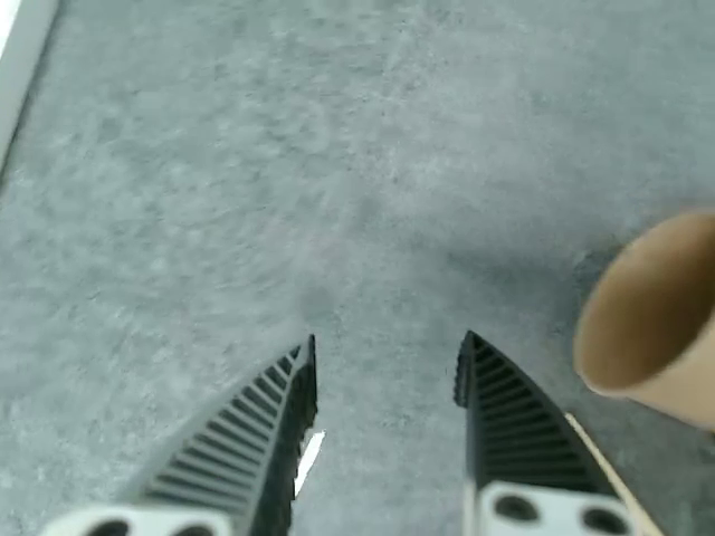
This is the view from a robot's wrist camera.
- How far does pixel <251, 201> lie from the point of view of this shot (cm)?
- approx. 23.4 cm
- How far does pixel <591, 191> lie from the point of view of this shot (cm)?
- approx. 22.2 cm
- How far does pixel <65, 170> lie from the point of view of this shot (cm)?
- approx. 24.2 cm
- How far does pixel <234, 201> lie from the point of view of this shot (cm)?
- approx. 23.4 cm
- How far does pixel <608, 379> lie from the point of view of this shot (cm)?
- approx. 19.6 cm
- How far does pixel <75, 413> lie from the point of view of this shot (cm)?
- approx. 23.5 cm
- Kindly provide the distance between pixel <504, 189> and pixel <234, 201>. I need it in cm.
- approx. 12.3 cm
- Estimate how far from the lens pixel <504, 189> is. I need it in cm.
- approx. 22.5 cm
